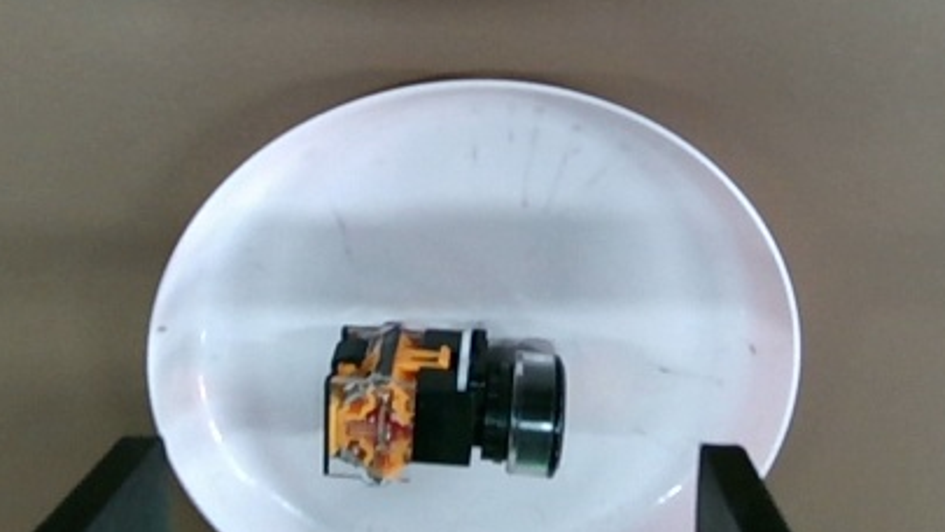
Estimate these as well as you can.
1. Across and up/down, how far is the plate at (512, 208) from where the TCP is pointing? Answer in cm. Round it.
2 cm to the right and 3 cm up, roughly.
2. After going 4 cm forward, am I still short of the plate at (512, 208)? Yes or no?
Yes
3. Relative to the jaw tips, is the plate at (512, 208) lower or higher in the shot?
The plate at (512, 208) is higher in the shot.
